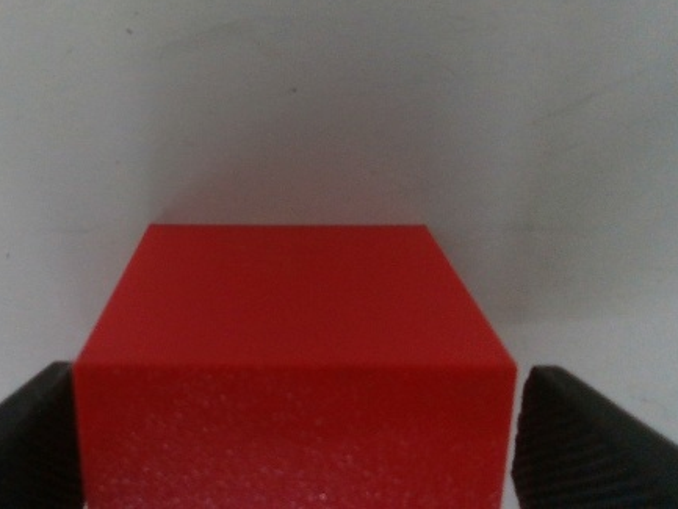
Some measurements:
Is the gap between the fingertips and the cube near (290,354) smaller than 2 in? Answer yes or no. yes
